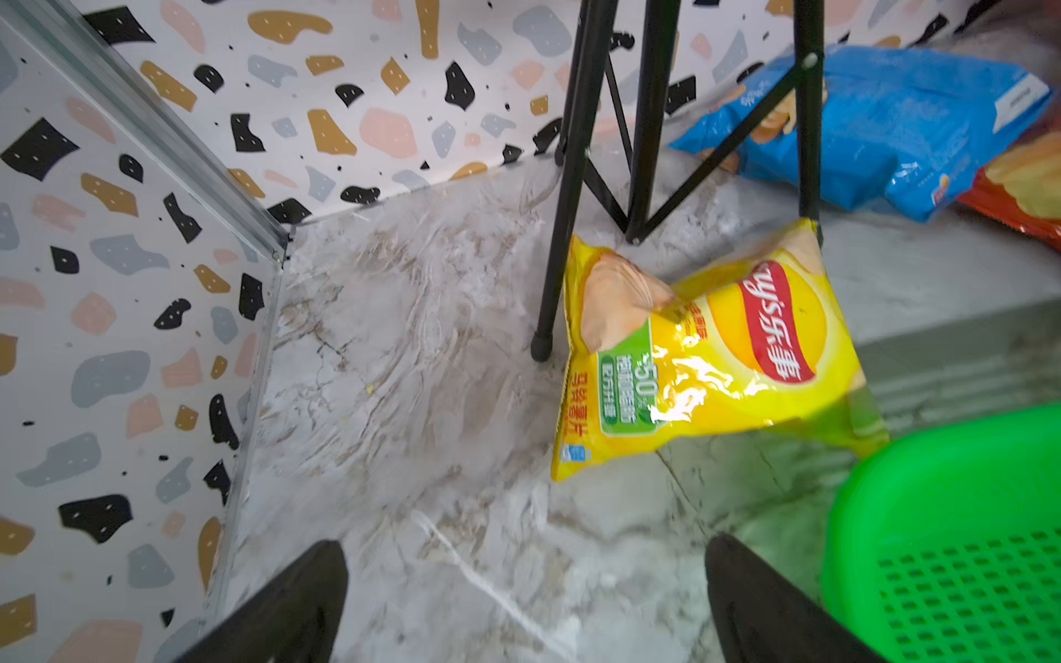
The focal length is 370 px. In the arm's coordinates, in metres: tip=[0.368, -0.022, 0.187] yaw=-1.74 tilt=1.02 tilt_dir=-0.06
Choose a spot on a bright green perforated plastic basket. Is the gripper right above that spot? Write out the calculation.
Bright green perforated plastic basket: pixel (941, 578)
Where the gripper would land: (569, 571)
Offset right in the picture ≈ 0.207 m
Offset up in the picture ≈ -0.004 m
Picture right, in the arm's axes = (cos(yaw), sin(yaw)) = (cos(-1.74), sin(-1.74)) = (-0.168, -0.986)
Picture up, in the arm's axes = (-sin(yaw), cos(yaw)) = (0.986, -0.168)
Move = offset right × picture right + offset up × picture up = 0.207 × (-0.168, -0.986) + (-0.004) × (0.986, -0.168) = (-0.039, -0.203) m
Goal = tip + move = (0.368, -0.022) + (-0.039, -0.203) = (0.329, -0.225) m
Distance to move = √((-0.039)² + (-0.203)²) = 0.207 m
Lined up (within 0.02 m)? 0.207 ≥ 0.02, so no
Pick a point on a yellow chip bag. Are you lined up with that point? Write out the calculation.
Yellow chip bag: pixel (727, 353)
Where the gripper would land: (569, 571)
Offset right in the picture ≈ 0.097 m
Offset up in the picture ≈ 0.095 m
Picture right, in the arm's axes = (cos(yaw), sin(yaw)) = (cos(-1.74), sin(-1.74)) = (-0.168, -0.986)
Picture up, in the arm's axes = (-sin(yaw), cos(yaw)) = (0.986, -0.168)
Move = offset right × picture right + offset up × picture up = 0.097 × (-0.168, -0.986) + 0.095 × (0.986, -0.168) = (0.077, -0.112) m
Goal = tip + move = (0.368, -0.022) + (0.077, -0.112) = (0.445, -0.134) m
Distance to move = √(0.077² + (-0.112)²) = 0.136 m
Lined up (within 0.02 m)? 0.136 ≥ 0.02, so no
